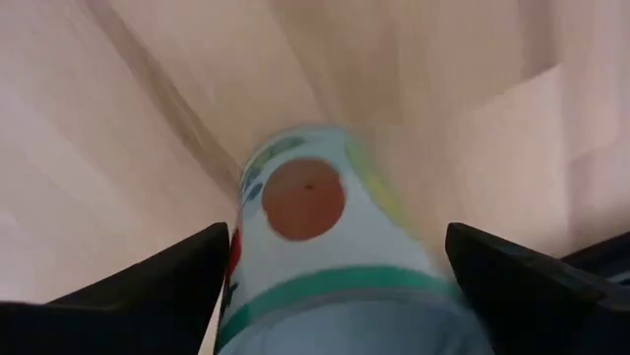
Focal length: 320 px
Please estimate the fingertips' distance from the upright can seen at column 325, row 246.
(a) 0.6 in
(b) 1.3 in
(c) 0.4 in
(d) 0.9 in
b

